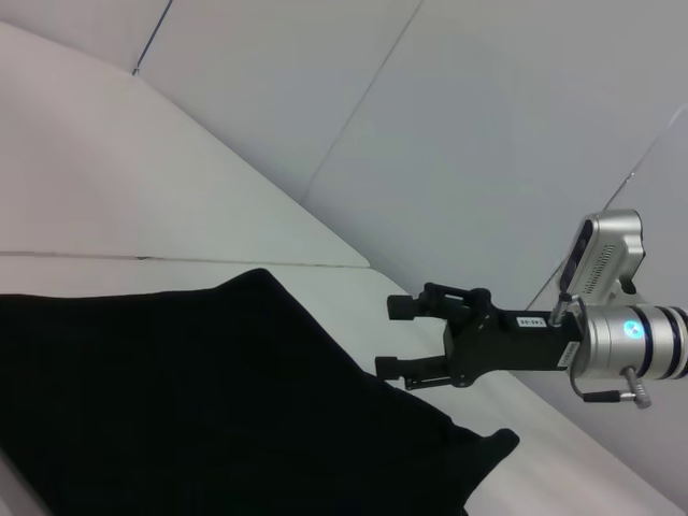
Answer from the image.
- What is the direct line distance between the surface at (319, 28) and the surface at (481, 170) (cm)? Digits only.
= 33.0
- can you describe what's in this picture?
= a robot arm with a two-fingered gripper reaches in from the right over a white surface with a dark piece of fabric on it, with pale panels behind.
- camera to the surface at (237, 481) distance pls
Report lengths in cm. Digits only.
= 34.5
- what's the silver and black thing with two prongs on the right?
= a robot arm with a gripper
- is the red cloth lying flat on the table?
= the cloth is black, not red
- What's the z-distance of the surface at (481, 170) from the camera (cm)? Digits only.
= 89.4
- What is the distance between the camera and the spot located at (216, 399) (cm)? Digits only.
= 40.1
